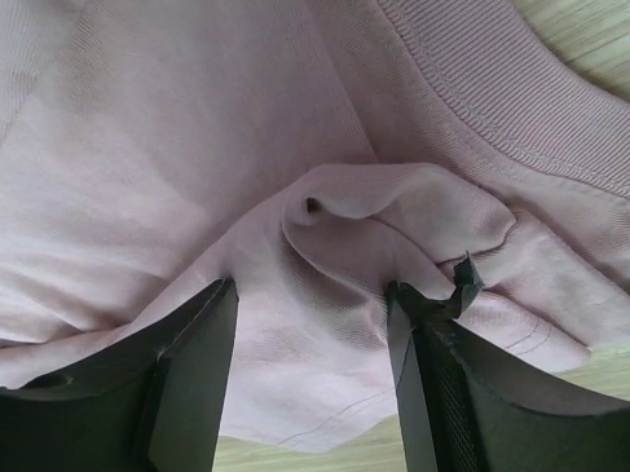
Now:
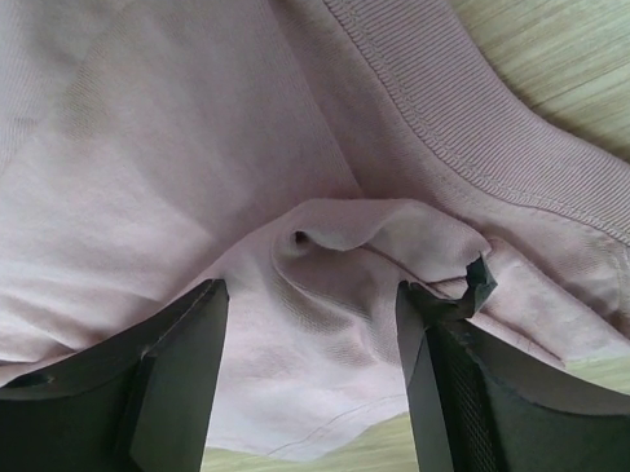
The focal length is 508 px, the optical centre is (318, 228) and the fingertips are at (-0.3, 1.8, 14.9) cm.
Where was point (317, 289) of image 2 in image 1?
[329, 263]
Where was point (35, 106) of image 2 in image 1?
[33, 59]
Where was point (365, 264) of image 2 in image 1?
[378, 237]
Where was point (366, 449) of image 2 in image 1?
[379, 442]
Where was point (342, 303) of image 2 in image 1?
[354, 278]
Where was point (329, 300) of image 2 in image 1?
[341, 275]
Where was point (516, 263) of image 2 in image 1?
[543, 237]
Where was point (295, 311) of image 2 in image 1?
[306, 286]
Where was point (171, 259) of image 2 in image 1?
[177, 233]
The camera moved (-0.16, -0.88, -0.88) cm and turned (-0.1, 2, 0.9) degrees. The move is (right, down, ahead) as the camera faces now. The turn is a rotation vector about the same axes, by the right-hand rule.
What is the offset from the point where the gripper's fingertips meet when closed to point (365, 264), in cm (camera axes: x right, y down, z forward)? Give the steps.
Same point in image 1: (378, 237)
Lens distortion: small
Corrected for the turn = (378, 237) rotated by (0.1, -2, -0.9) degrees = (360, 235)
Disparity in y = 235 - 264 = -29 px
Pixels from centre = 235 - 228 = 7 px
Depth = (focal length * move down - pixels from centre * move ahead) / disparity = (508 * (-0.88) - 7 * (-0.88)) / (-29) = (-447.04 - (-6.16)) / (-29) = -440.88 / (-29) = 15.2 cm
Right of the camera = (x - centre x) * depth / focal length = (365 - 318) * 15.2 / 508 = 1.4 cm
Down from the camera = (y - centre y) * depth / focal length = (264 - 228) * 15.2 / 508 = 1.1 cm
From the fingertips = (right, down, depth) - fingertips = (1.4, 1.1, 15.2) - (-0.3, 1.8, 14.9) = (1.7, -0.7, 0.3) cm
Between the fingers? maybe
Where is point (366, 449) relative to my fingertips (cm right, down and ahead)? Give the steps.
Same point in image 1: (379, 442)
Lens distortion: small, but the parallax is too slight for a reliable depth
Depth by eye ≈ 28.5 cm
Right of the camera = (x - centre x) * depth / focal length = (366 - 318) * 28.5 / 508 = 2.7 cm
Down from the camera = (y - centre y) * depth / focal length = (449 - 228) * 28.5 / 508 = 12.4 cm
From the fingertips = (right, down, depth) - fingertips = (2.7, 12.4, 28.5) - (-0.3, 1.8, 14.9) = (3.0, 10.6, 13.6) cm
Between the fingers? no
